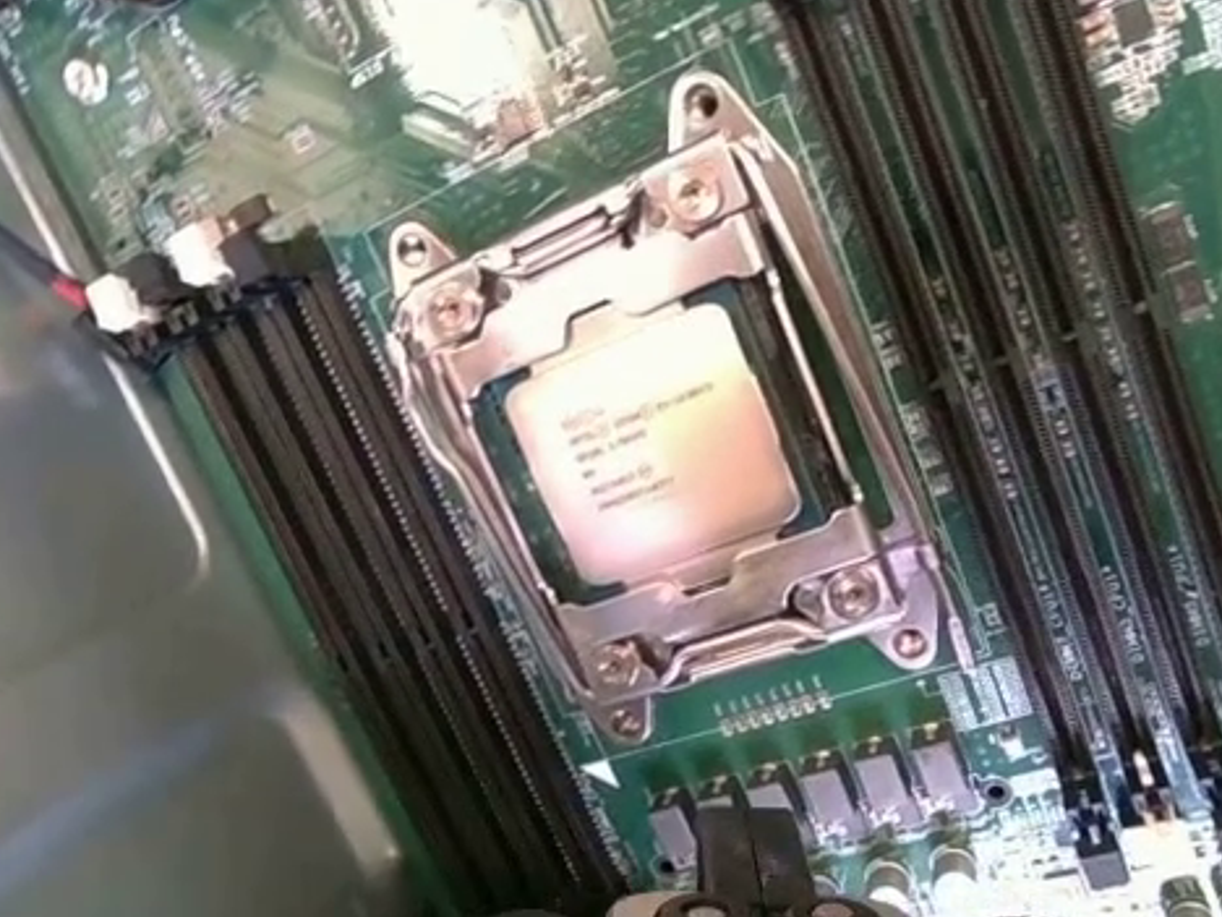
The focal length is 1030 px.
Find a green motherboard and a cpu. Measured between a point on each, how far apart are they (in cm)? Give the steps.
Green motherboard: at (1087, 262), depth ≈ 15.1 cm
Cpu: at (664, 455), depth ≈ 17.2 cm
Difference in the image plane ≈ 6.8 cm
Depth difference = 17.2 - 15.1 = 2.1 cm
Distance = √(difference in the image plane² + depth difference²) = √(6.8² + 2.1²) = 7.1 cm
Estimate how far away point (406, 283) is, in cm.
18.2
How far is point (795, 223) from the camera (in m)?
0.161
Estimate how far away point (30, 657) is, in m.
0.164
